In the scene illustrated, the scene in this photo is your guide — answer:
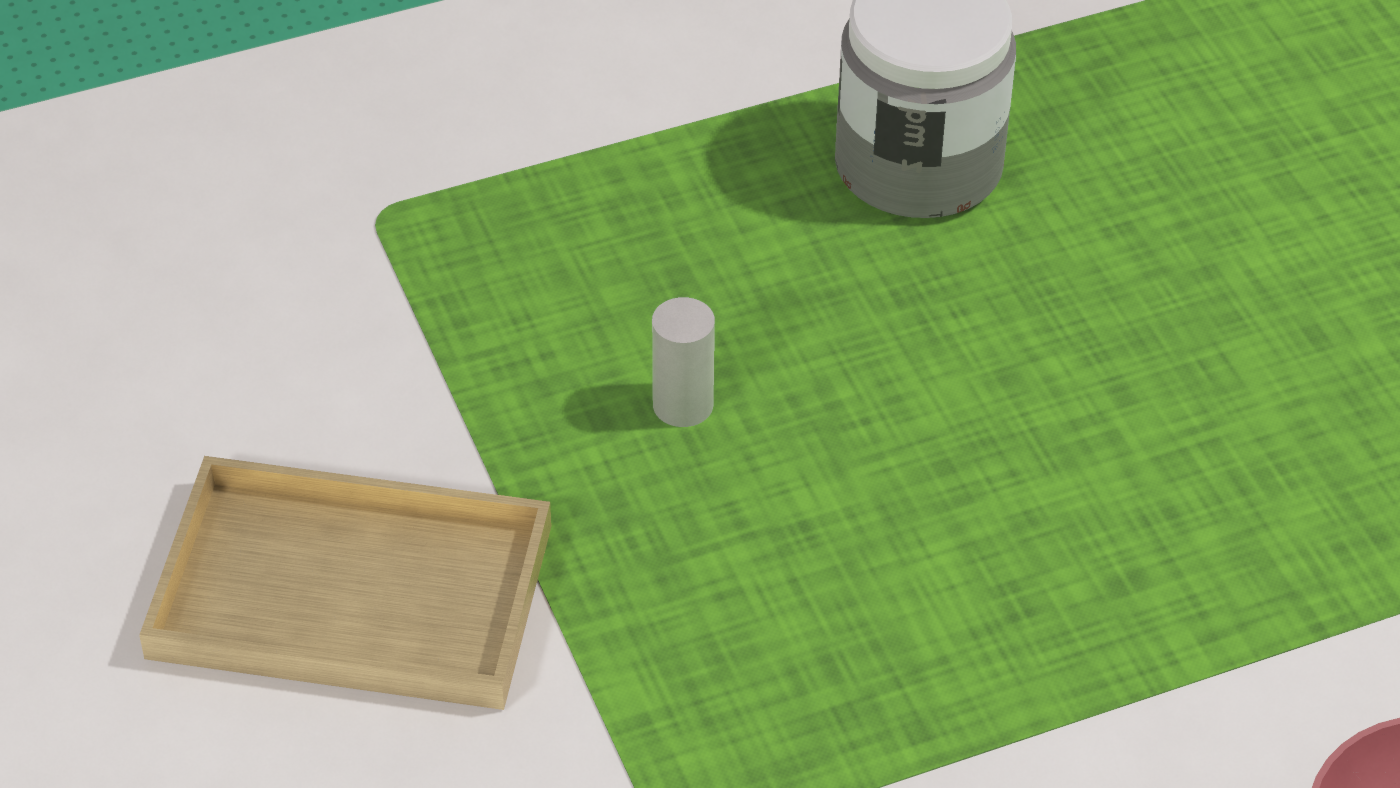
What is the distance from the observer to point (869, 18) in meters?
1.508

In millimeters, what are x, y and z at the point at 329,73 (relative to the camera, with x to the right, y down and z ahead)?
(-196, -170, 1634)

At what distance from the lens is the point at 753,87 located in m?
1.629

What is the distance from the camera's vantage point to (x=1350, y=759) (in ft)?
4.293

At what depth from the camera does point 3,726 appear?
1351 mm

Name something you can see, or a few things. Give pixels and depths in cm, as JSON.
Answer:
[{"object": "tray", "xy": [349, 582], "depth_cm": 140.0}]

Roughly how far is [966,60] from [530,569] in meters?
0.332

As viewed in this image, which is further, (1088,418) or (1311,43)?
(1311,43)

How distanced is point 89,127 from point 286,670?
38.2cm

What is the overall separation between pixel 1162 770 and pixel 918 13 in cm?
40.1

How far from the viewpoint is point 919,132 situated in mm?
1511

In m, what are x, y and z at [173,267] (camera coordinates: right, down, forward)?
(-0.263, -0.063, 1.538)

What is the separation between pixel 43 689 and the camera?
4.476ft

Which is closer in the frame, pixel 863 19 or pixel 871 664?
pixel 871 664

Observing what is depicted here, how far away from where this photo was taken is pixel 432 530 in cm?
142.1

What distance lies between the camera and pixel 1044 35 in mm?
1656

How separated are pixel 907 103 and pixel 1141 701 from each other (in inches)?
12.70

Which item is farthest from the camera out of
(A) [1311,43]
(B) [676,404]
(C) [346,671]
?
(A) [1311,43]
